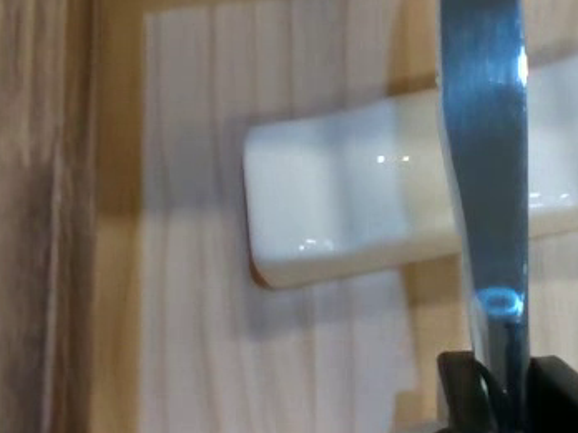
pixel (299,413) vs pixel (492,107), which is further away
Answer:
pixel (299,413)
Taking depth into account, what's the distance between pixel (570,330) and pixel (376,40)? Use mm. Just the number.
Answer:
99
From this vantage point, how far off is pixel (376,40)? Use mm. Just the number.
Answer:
288
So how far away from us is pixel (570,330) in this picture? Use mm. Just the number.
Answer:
255
